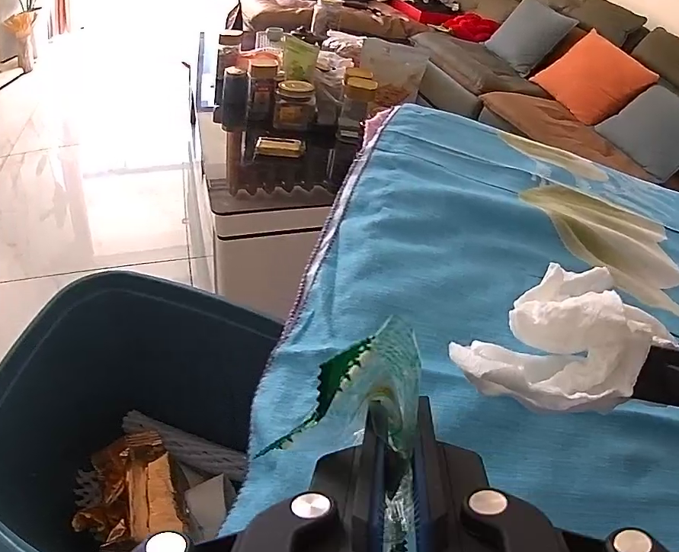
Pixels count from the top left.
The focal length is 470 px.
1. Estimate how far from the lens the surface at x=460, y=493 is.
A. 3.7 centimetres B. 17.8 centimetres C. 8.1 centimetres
C. 8.1 centimetres
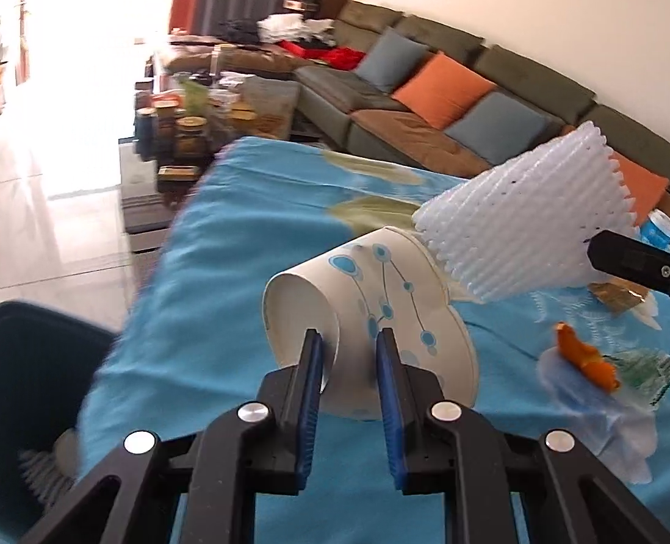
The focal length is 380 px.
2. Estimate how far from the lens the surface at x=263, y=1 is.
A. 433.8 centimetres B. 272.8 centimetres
B. 272.8 centimetres
